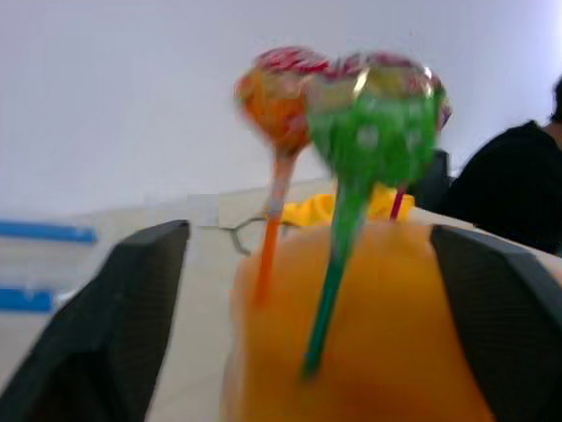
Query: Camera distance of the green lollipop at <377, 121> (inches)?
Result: 3in
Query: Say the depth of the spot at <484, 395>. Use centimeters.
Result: 8cm
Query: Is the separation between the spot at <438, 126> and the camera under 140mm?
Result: Yes
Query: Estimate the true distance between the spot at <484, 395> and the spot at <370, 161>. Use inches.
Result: 2in
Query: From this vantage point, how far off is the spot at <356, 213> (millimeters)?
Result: 91mm
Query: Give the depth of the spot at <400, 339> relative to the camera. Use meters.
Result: 0.09m
